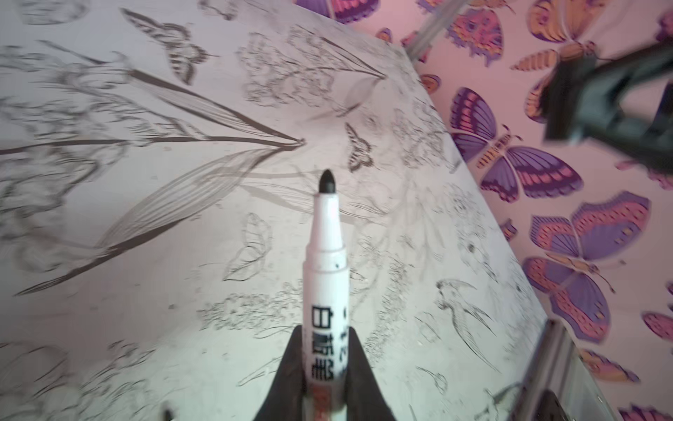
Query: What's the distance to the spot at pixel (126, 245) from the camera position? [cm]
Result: 17.9 cm
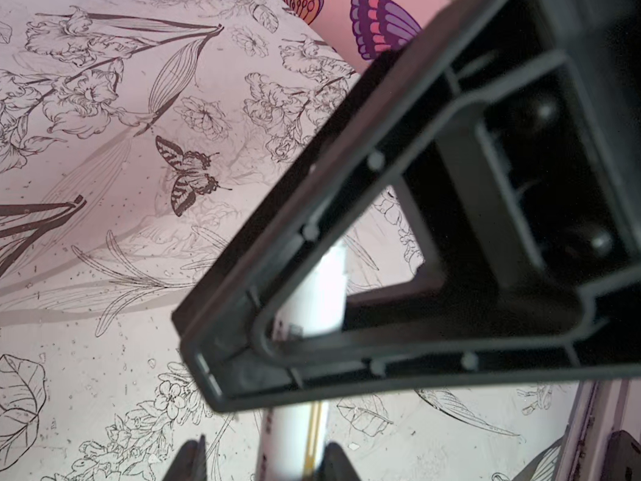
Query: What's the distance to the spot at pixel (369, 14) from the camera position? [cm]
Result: 64.3 cm
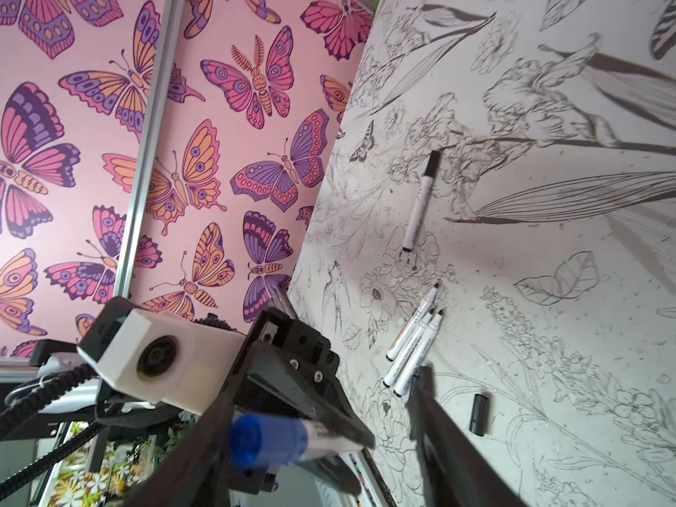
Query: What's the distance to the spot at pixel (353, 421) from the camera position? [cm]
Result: 15.0 cm
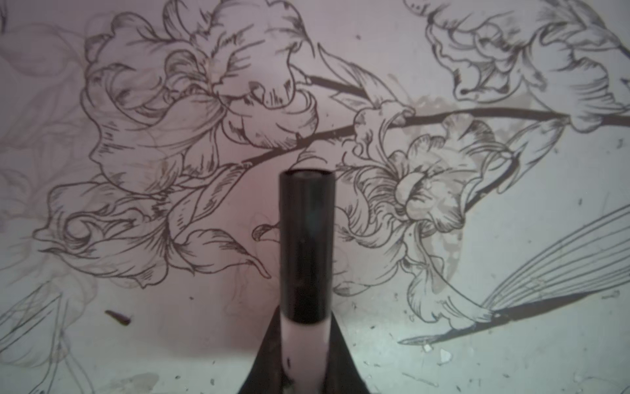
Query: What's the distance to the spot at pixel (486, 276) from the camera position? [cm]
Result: 10.2 cm
